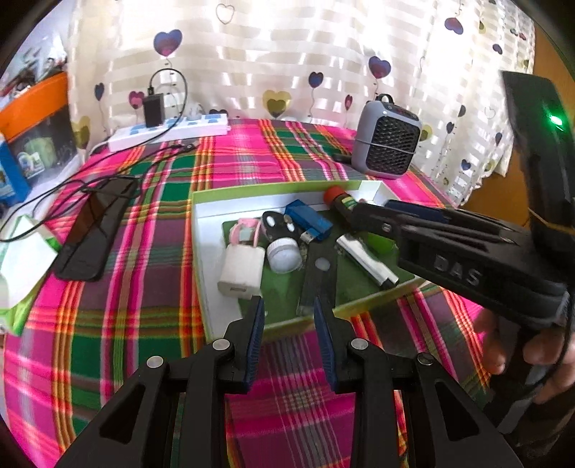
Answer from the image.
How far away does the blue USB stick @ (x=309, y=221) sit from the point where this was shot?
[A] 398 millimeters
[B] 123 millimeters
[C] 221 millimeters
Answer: [C] 221 millimeters
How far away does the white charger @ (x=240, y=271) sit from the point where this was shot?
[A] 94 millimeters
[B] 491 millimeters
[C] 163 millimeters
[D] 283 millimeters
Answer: [C] 163 millimeters
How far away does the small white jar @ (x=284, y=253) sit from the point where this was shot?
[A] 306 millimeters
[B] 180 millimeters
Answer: [B] 180 millimeters
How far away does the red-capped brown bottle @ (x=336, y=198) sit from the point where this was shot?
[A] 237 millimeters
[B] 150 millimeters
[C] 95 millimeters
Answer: [A] 237 millimeters
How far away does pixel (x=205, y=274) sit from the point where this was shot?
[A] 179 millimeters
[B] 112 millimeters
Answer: [A] 179 millimeters
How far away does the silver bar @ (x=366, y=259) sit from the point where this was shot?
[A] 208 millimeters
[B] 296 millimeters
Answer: [A] 208 millimeters
